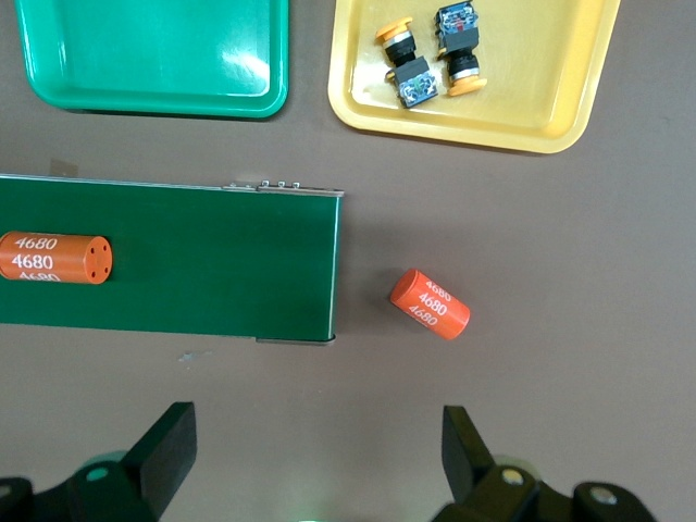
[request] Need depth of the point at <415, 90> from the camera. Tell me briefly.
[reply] The point at <415, 90> sits about 41.3 centimetres away.
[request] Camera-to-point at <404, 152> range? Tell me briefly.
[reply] I'd estimate 45.7 centimetres.
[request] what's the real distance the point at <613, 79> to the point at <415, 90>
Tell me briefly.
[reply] Best guess: 21.5 centimetres.
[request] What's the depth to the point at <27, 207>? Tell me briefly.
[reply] It's 39.8 centimetres away.
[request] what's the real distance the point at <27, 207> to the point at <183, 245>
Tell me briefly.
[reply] They're about 15.0 centimetres apart.
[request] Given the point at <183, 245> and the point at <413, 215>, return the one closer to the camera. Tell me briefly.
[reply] The point at <183, 245> sits closer.
